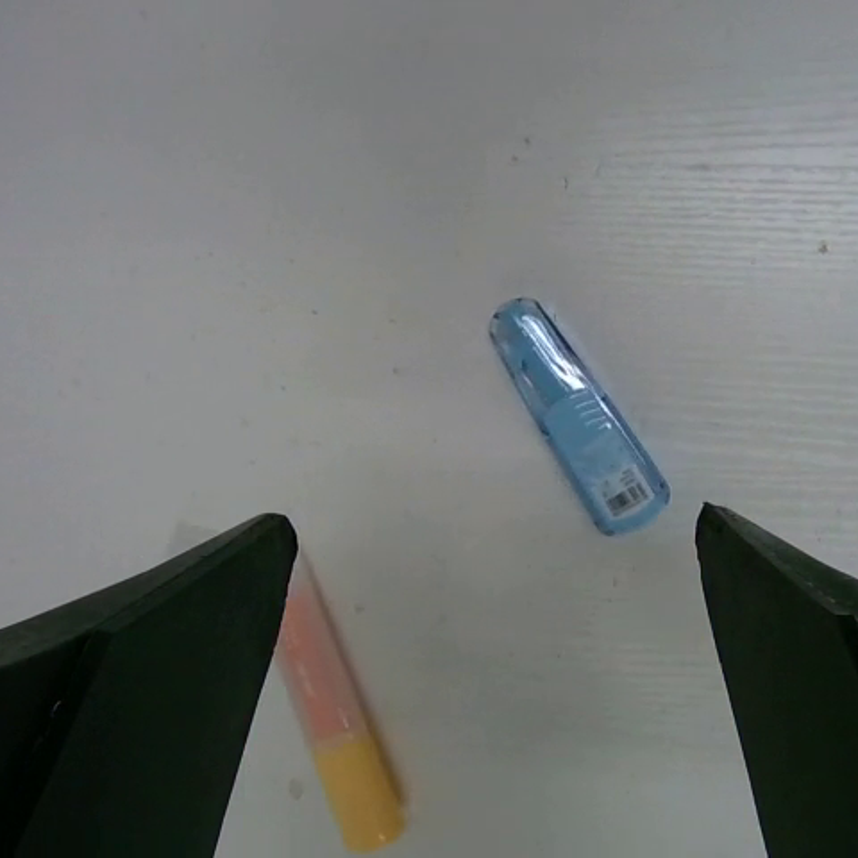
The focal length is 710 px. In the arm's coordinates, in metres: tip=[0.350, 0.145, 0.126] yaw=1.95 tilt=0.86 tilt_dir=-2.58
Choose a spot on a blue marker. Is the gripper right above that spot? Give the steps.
Blue marker: at (578, 415)
Spot straight below the gripper: (565, 477)
Error right in the picture ≈ 0.006 m
Error up in the picture ≈ 0.022 m
Picture right, in the arm's axes = (cos(yaw), sin(yaw)) = (cos(1.95), sin(1.95)) = (-0.370, 0.929)
Picture up, in the arm's axes = (-sin(yaw), cos(yaw)) = (-0.929, -0.370)
Move = error right · picture right + error up · picture up = 0.006 · (-0.370, 0.929) + 0.022 · (-0.929, -0.370) = (-0.023, -0.003) m
Goal = tip + move = (0.350, 0.145) + (-0.023, -0.003) = (0.327, 0.142) m
Length of the move = √((-0.023)² + (-0.003)²) = 0.023 m
Lined up (within 0.02 m)? 0.023 ≥ 0.02, so no
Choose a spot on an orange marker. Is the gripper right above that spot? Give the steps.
Orange marker: at (340, 733)
Spot straight below the gripper: (565, 477)
Error right in the picture ≈ -0.086 m
Error up in the picture ≈ -0.097 m
Picture right, in the arm's axes = (cos(yaw), sin(yaw)) = (cos(1.95), sin(1.95)) = (-0.370, 0.929)
Picture up, in the arm's axes = (-sin(yaw), cos(yaw)) = (-0.929, -0.370)
Move = error right · picture right + error up · picture up = -0.086 · (-0.370, 0.929) + (-0.097) · (-0.929, -0.370) = (0.122, -0.044) m
Goal = tip + move = (0.350, 0.145) + (0.122, -0.044) = (0.472, 0.101) m
Length of the move = √(0.122² + (-0.044)²) = 0.130 m
Lined up (within 0.02 m)? 0.130 ≥ 0.02, so no
